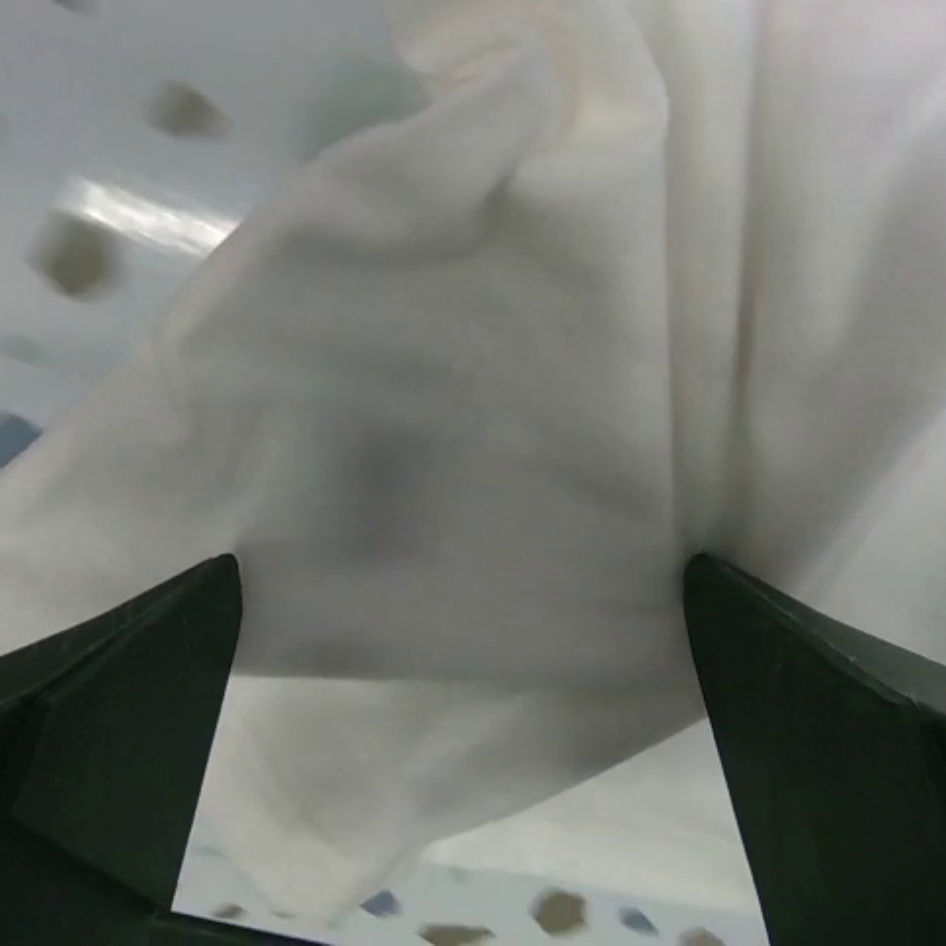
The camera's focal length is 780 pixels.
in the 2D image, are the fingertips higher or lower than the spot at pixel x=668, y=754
higher
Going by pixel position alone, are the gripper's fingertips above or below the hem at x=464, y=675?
above
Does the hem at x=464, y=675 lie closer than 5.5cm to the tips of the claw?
yes
